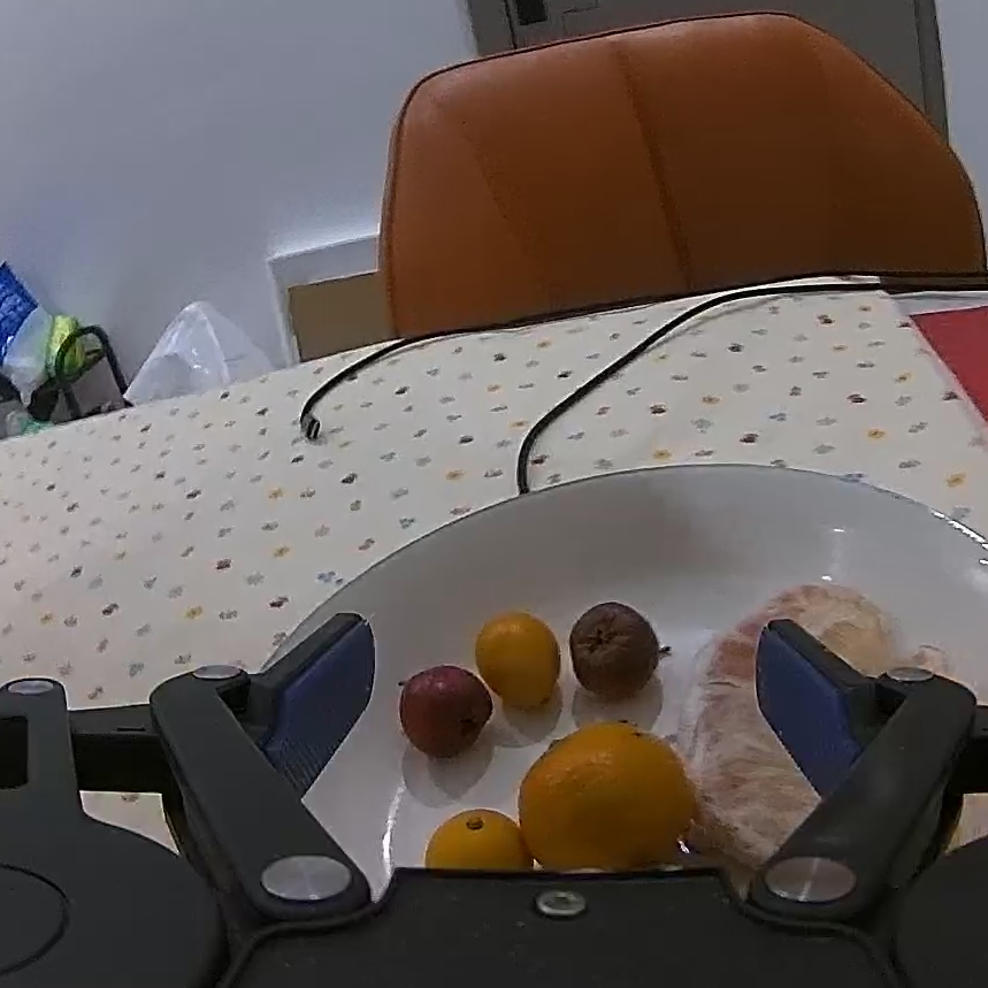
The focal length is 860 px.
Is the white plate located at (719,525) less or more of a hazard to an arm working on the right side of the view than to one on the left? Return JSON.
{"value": "more"}
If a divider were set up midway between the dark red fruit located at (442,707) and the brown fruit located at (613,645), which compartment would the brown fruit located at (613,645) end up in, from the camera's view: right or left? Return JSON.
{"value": "right"}
